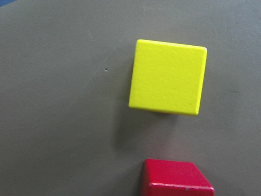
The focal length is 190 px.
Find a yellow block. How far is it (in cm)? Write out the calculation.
Location: (168, 78)
Edge pixels: (132, 73), (203, 81)
Size in pixels = sqrt((203 - 132)^2 + (81 - 73)^2) = 71 px
Physical size: about 4.9 cm
Depth = focal length * physical size / size in pixels = 190 * 4.9 / 71 = 13.1 cm
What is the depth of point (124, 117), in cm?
18.3
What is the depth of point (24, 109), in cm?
18.3
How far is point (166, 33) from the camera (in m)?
0.178
